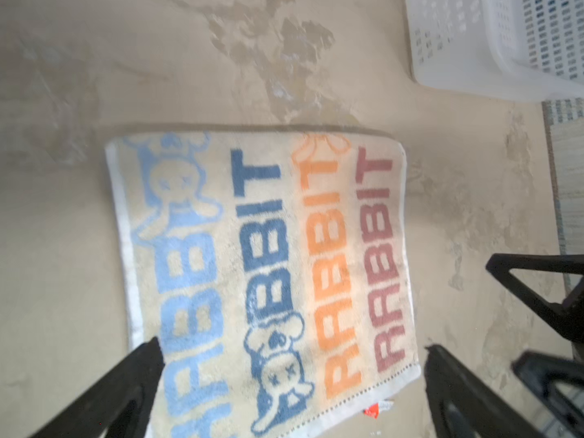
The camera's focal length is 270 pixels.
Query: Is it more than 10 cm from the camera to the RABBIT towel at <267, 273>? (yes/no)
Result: yes
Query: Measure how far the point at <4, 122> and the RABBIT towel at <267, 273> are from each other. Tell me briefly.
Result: About 18.9 cm.
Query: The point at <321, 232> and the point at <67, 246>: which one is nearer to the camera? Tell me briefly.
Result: Should be the point at <67, 246>.
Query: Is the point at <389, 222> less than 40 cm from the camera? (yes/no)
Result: yes
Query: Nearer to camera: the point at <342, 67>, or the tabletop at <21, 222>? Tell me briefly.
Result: Should be the tabletop at <21, 222>.
